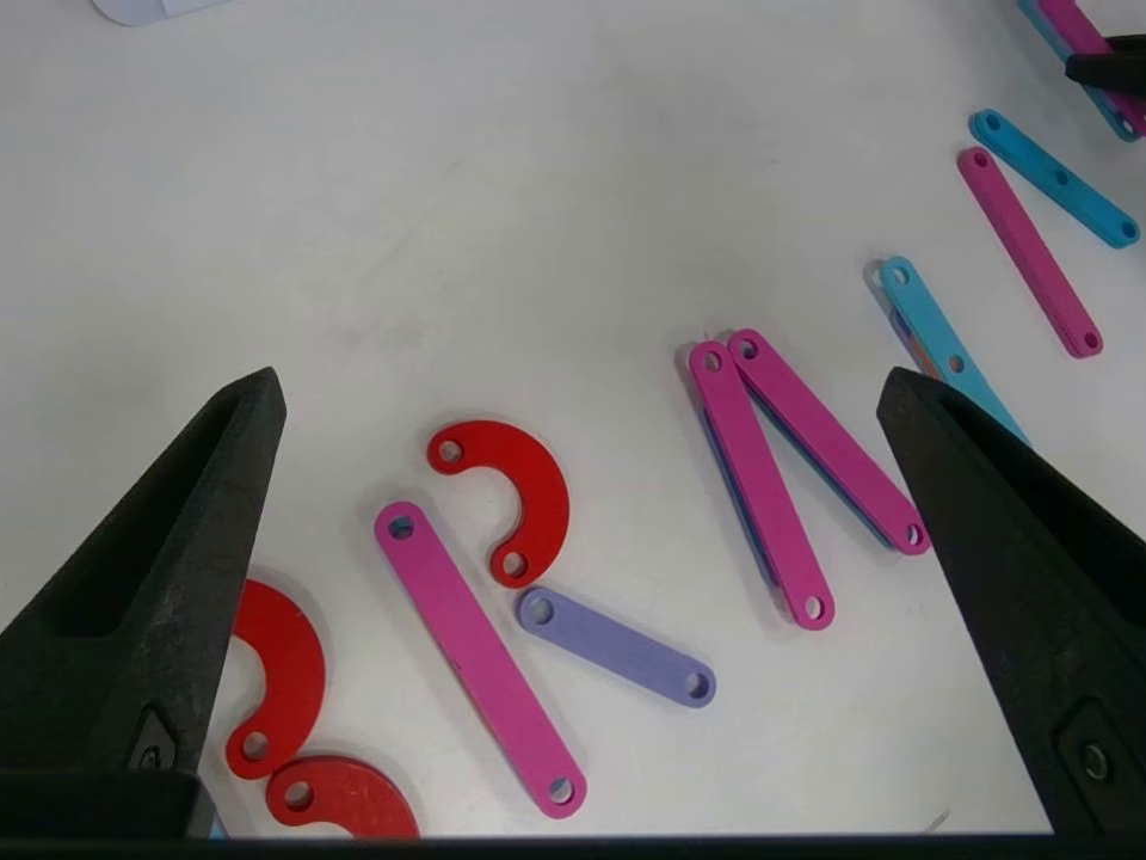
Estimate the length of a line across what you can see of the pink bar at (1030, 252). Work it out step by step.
Physical size: about 12.6 cm
Endpoints: (968, 149), (1091, 355)
Size in the image = sqrt((1091 - 968)^2 + (355 - 149)^2) = 240 px
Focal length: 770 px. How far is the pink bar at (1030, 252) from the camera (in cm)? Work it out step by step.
Distance from the camera = focal length * physical size / size in the image = 770 * 12.6 / 240 = 40.4 cm
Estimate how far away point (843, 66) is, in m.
0.408
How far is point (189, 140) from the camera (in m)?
0.310
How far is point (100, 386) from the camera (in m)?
0.280
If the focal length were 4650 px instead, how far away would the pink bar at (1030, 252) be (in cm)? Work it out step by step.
Distance from the camera = focal length * physical size / size in the image = 4650 * 12.6 / 240 = 244.1 cm
